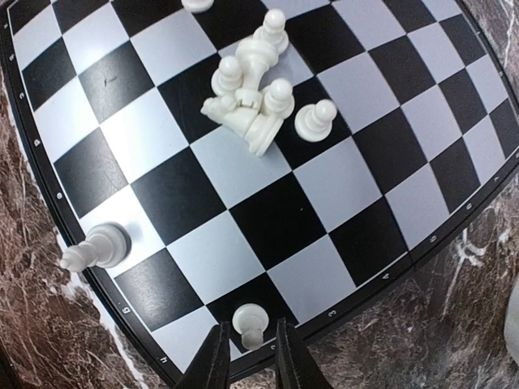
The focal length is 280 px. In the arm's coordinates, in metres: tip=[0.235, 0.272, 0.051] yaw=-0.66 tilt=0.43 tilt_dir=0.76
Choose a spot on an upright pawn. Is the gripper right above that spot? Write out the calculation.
Upright pawn: pixel (248, 322)
Spot straight below the gripper: (251, 328)
Offset right in the image ≈ -0.001 m
Offset up in the image ≈ -0.002 m
Image right, in the arm's axes = (cos(yaw), sin(yaw)) = (cos(-0.66), sin(-0.66)) = (0.790, -0.613)
Image up, in the arm's axes = (-sin(yaw), cos(yaw)) = (0.613, 0.790)
Move = offset right × image right + offset up × image up = -0.001 × (0.790, -0.613) + (-0.002) × (0.613, 0.790) = (-0.002, -0.001) m
Target = tip + move = (0.235, 0.272) + (-0.002, -0.001) = (0.233, 0.271) m
Length of the move = √((-0.002)² + (-0.001)²) = 0.002 m
Lined up (within 0.02 m)? 0.002 < 0.02, so yes
